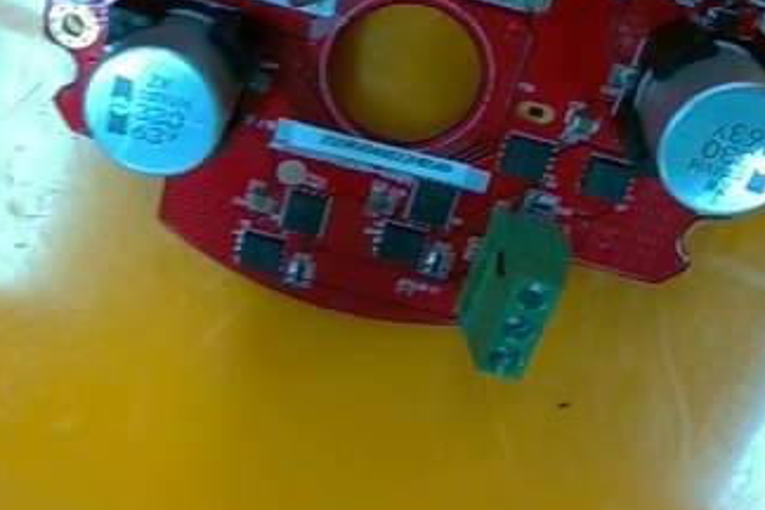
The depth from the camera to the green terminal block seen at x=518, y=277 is 11 centimetres.
